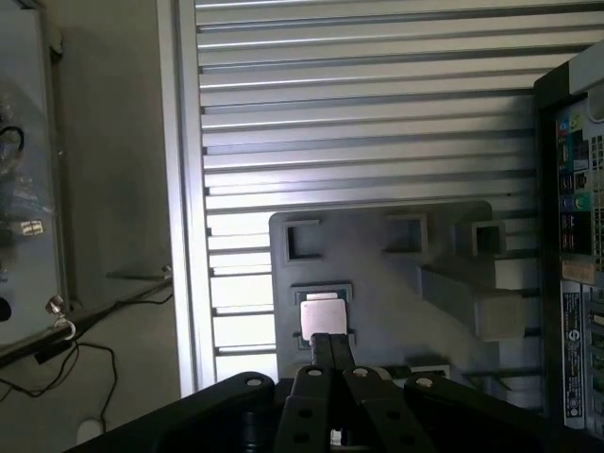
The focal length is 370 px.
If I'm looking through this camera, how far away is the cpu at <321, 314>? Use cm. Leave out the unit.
33.8
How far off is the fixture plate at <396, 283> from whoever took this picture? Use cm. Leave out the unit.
35.3
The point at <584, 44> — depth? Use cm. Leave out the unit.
35.1
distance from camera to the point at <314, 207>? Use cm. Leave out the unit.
35.8
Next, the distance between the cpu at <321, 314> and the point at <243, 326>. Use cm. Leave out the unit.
7.9
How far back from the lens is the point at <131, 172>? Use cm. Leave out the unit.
115.8
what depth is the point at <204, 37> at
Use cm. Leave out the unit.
35.6
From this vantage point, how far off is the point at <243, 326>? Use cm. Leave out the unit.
36.0
